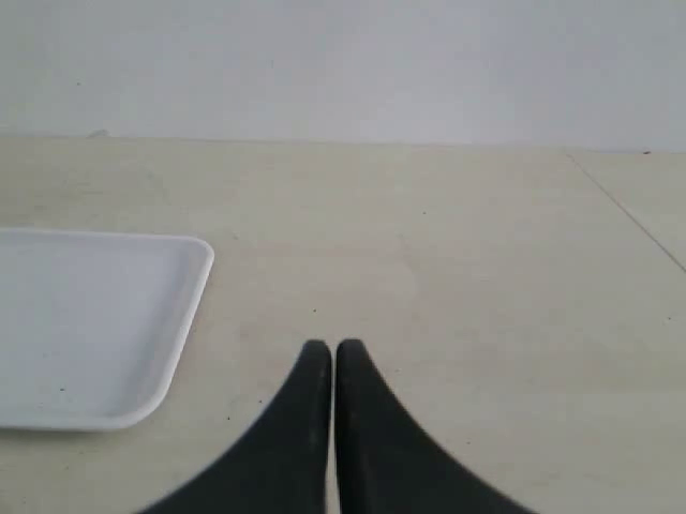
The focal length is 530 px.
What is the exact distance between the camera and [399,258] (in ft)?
1.516

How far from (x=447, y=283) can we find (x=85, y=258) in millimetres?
300

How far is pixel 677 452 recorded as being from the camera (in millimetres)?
311

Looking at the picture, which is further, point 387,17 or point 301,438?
point 387,17

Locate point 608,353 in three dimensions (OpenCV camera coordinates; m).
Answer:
(0.188, 0.084, 0.376)

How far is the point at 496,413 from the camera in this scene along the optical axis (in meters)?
0.328

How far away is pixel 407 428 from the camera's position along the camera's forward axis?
81 millimetres

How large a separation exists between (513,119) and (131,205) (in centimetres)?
45.6

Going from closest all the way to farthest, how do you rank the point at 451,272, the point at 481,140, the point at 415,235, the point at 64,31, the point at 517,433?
the point at 517,433, the point at 451,272, the point at 415,235, the point at 64,31, the point at 481,140

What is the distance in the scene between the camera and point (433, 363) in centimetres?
36.0

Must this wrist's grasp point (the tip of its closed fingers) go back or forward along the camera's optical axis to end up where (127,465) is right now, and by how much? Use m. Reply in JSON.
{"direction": "forward", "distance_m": 0.169}

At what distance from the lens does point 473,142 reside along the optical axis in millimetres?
674

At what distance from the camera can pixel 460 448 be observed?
0.307 metres

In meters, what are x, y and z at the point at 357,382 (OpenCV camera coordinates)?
(0.003, 0.027, 0.095)

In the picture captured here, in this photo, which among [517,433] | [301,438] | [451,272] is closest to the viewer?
[301,438]

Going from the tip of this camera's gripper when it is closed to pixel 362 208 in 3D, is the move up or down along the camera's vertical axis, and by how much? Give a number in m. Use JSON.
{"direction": "up", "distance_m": 0.058}

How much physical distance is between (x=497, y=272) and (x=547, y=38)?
0.312 m

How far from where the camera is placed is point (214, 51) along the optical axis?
0.593m

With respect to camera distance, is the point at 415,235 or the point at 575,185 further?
the point at 575,185

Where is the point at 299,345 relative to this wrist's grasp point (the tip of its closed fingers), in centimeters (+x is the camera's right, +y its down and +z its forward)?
(-2.9, 4.6, 24.9)

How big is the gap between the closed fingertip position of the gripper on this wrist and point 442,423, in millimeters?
225

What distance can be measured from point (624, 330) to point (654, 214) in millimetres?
209

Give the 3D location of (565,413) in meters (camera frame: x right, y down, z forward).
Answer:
(0.139, 0.111, 0.331)

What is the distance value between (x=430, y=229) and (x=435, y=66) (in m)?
0.222

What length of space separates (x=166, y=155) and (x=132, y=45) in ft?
0.404

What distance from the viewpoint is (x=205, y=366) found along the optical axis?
1.146 ft
